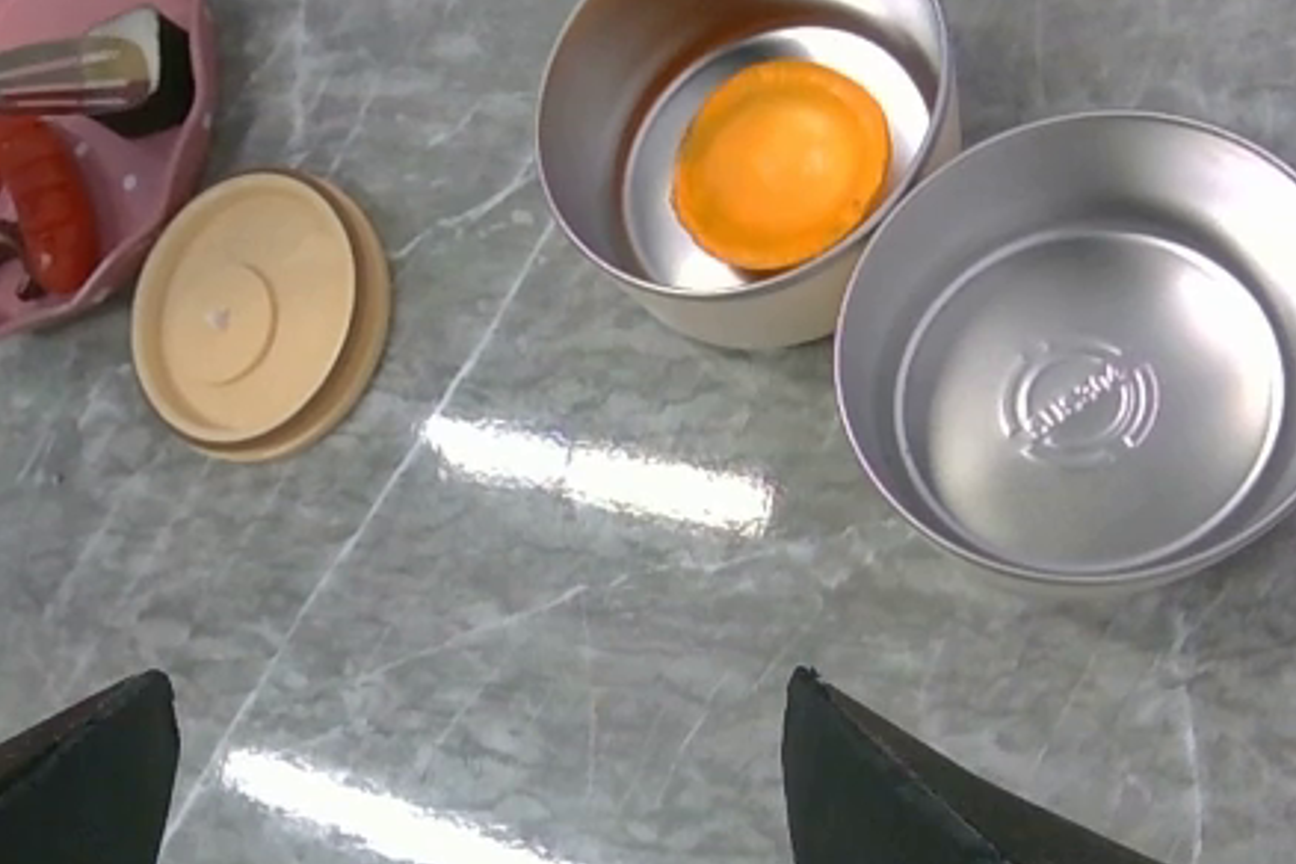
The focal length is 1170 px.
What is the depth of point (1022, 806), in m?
0.100
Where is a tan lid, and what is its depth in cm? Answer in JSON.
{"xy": [250, 276], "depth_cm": 44.8}
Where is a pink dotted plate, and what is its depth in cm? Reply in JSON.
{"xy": [140, 179], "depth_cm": 47.8}
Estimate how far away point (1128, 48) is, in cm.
33.6
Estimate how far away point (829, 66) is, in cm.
36.2
